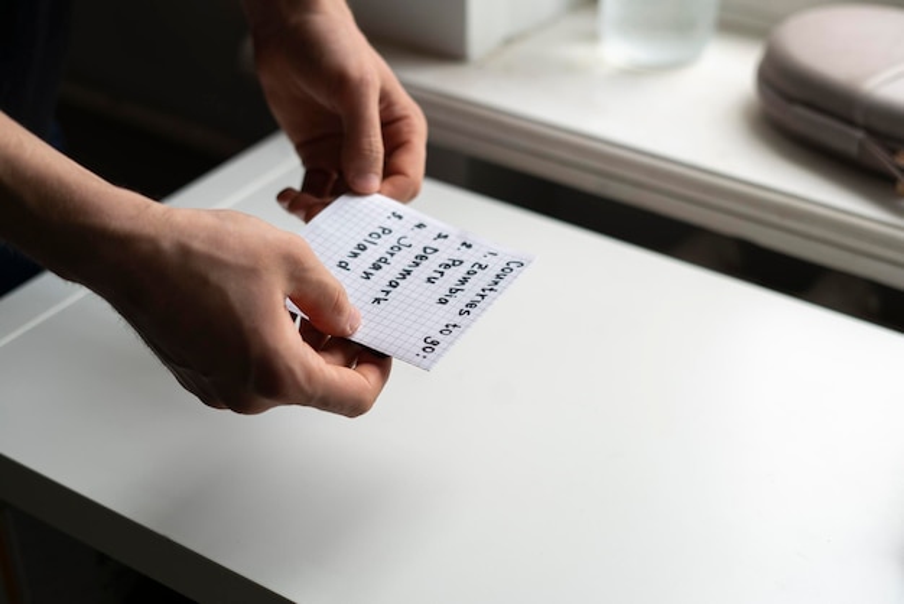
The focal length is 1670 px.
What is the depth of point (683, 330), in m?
0.765
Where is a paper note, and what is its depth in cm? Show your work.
Location: (409, 273)
Endpoints: (308, 224), (484, 311)
Span in pixels = sqrt((484 - 308)^2 + (311 - 224)^2) = 196 px
True span: about 8.5 cm
Distance = focal length * true span / span in pixels = 1670 * 8.5 / 196 = 72.4 cm
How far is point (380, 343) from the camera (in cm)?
68.4
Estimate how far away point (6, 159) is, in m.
0.634
